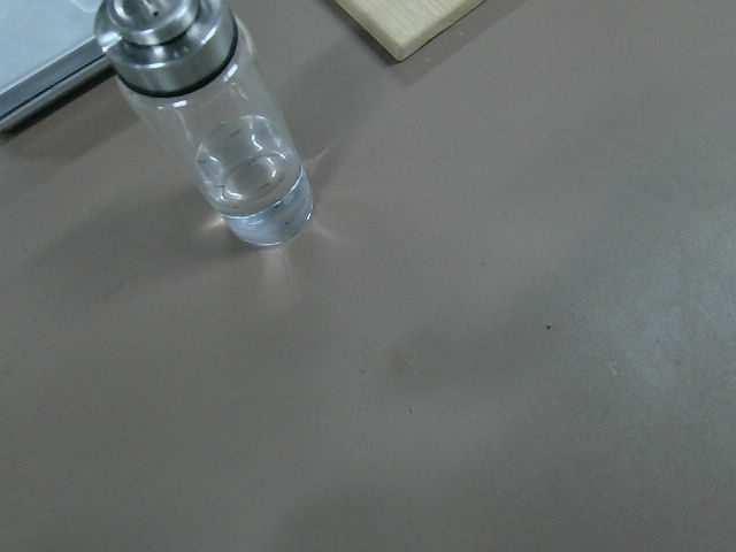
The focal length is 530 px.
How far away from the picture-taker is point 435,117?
363 millimetres

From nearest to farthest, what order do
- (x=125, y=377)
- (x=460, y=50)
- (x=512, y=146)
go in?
(x=125, y=377)
(x=512, y=146)
(x=460, y=50)

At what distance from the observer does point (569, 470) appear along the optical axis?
0.291 meters

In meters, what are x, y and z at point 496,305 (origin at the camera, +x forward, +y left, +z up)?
(0.322, -0.077, -0.019)

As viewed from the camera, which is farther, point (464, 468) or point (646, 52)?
point (646, 52)

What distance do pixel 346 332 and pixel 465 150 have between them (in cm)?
14.5

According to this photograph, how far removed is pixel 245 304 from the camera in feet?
1.103

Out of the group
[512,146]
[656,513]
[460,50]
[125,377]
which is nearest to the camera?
[656,513]

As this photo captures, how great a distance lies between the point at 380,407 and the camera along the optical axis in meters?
0.310

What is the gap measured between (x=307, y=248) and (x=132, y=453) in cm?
16.1

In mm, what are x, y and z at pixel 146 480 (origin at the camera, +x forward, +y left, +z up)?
(309, 130, -120)

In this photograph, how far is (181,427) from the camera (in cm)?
31.7

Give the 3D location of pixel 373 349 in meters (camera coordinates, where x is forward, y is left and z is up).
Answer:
(0.321, -0.002, -0.045)

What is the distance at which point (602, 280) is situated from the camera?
1.052ft

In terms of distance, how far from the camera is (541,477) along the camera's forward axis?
29.2 cm

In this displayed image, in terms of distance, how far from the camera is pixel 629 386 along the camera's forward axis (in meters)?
0.301

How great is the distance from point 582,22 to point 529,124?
0.301ft

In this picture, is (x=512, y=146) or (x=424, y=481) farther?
(x=512, y=146)

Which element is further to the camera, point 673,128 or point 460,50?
point 460,50

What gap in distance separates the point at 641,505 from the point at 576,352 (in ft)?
0.282

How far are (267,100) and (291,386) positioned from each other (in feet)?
0.539

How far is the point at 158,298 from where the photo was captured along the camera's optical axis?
342mm

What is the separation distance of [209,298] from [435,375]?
15.0 centimetres
